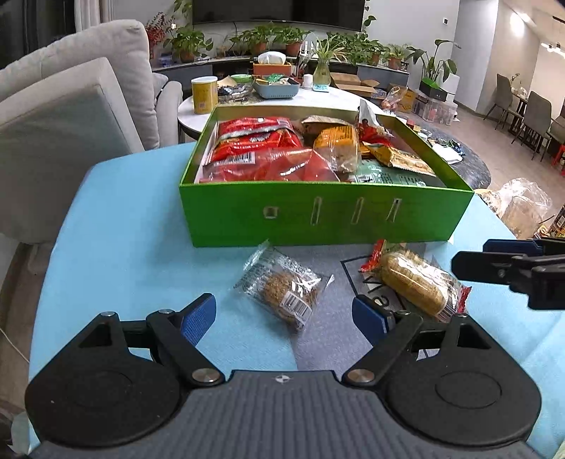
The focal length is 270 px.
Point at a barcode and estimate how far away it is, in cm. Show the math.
Position in the image: (291, 303)
Opposite edges: (283, 297), (309, 317)
Span in the image = sqrt((309 - 283)^2 + (317 - 297)^2) = 33 px
Actual span ≈ 2.3 cm
Depth = focal length * actual span / span in the image = 270 * 2.3 / 33 = 18.8 cm
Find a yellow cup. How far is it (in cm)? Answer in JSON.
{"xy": [204, 87], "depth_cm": 69.8}
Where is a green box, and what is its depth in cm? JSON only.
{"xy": [224, 214], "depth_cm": 21.1}
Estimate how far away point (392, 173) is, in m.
0.262
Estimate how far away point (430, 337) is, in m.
0.086
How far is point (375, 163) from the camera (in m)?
0.270
